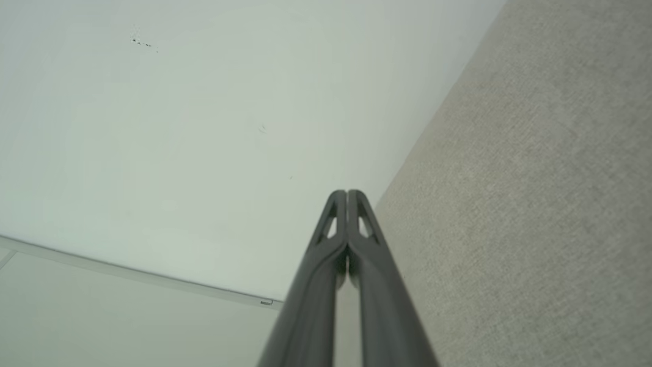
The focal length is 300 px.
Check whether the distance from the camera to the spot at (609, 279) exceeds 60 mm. yes
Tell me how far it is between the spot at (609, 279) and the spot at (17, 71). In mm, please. 988 mm
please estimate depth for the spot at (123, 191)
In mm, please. 809 mm
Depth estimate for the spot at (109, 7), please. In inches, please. 21.5 in
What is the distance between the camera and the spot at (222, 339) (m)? 0.892 m
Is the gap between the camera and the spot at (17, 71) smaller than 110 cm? yes
